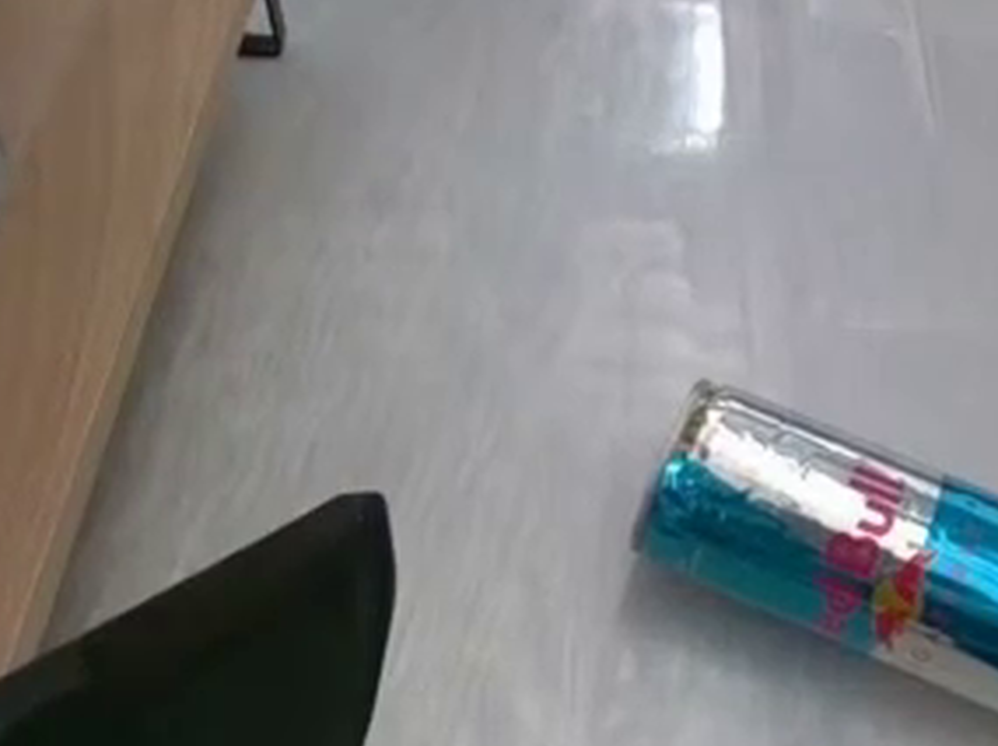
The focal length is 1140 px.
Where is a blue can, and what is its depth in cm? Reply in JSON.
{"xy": [912, 572], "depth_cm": 28.8}
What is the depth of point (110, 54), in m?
0.35
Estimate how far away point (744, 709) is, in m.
0.31
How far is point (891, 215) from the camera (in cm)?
42.1
